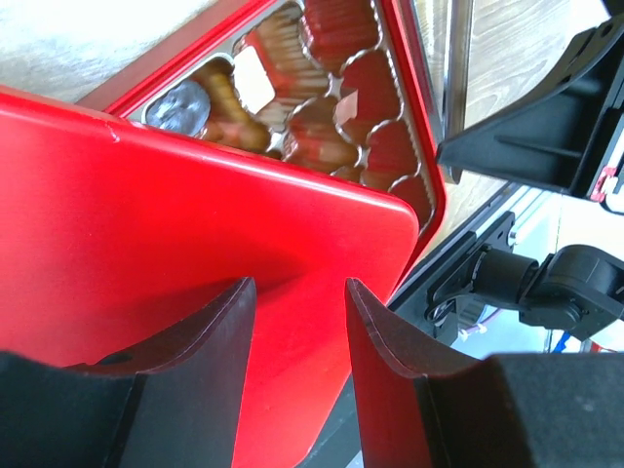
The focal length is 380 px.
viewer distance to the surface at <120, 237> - 4.6 inches
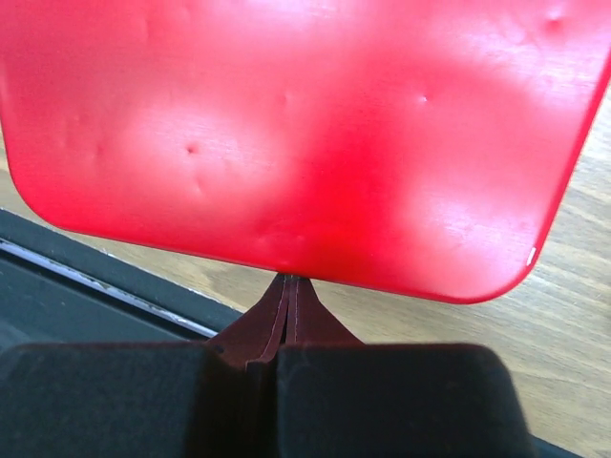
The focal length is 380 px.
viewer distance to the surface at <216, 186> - 5.0 inches
